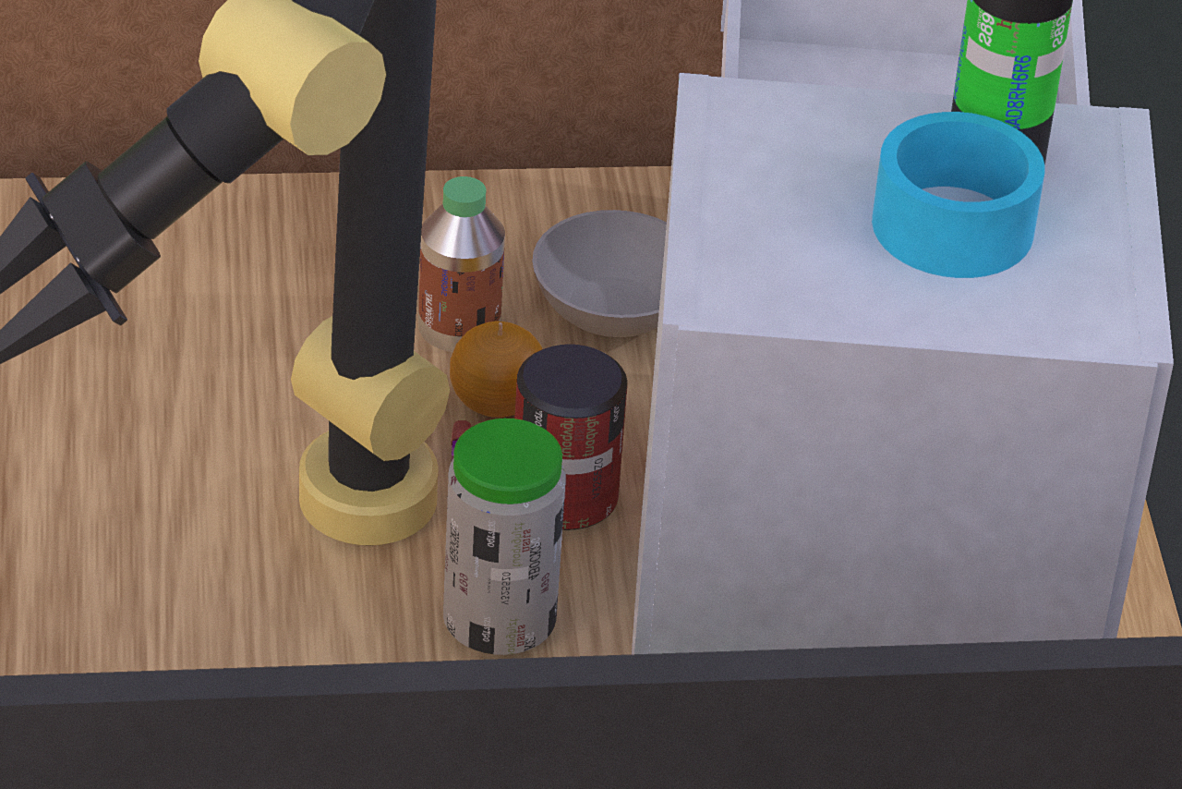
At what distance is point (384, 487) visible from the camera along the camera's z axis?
8.100 ft

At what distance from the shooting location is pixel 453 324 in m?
2.618

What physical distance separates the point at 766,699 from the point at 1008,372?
0.350 metres

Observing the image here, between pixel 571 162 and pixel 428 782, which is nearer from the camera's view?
pixel 428 782

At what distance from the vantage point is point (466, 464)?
232.2cm

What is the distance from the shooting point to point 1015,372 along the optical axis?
2.059 metres

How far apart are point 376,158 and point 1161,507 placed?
140.6 centimetres

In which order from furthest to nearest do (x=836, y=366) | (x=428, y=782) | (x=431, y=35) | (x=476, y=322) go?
(x=476, y=322)
(x=431, y=35)
(x=836, y=366)
(x=428, y=782)

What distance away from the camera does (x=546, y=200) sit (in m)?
2.773

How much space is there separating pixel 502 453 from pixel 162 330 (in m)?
0.403

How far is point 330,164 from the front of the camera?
2852mm

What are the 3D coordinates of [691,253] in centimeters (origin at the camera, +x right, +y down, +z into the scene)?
(5.7, -8.1, 210.3)

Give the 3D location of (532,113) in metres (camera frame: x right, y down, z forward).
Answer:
(-0.045, -0.217, 2.839)

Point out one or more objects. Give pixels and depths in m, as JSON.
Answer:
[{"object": "bowl", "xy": [604, 271], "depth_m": 2.701}, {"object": "jar", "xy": [503, 536], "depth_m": 2.329}]

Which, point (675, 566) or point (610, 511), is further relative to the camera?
point (610, 511)

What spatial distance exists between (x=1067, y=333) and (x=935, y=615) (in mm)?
213

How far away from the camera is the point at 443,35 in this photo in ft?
9.128

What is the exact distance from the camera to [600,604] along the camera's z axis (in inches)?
96.36
